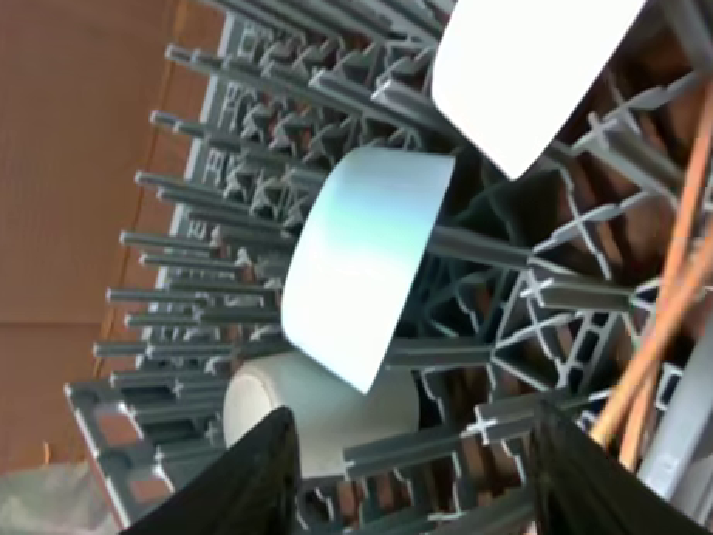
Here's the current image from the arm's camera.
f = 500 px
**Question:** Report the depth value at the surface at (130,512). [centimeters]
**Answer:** 37.4 centimeters

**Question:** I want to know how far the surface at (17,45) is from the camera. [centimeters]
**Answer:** 57.3 centimeters

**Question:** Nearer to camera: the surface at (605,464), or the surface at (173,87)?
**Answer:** The surface at (605,464)

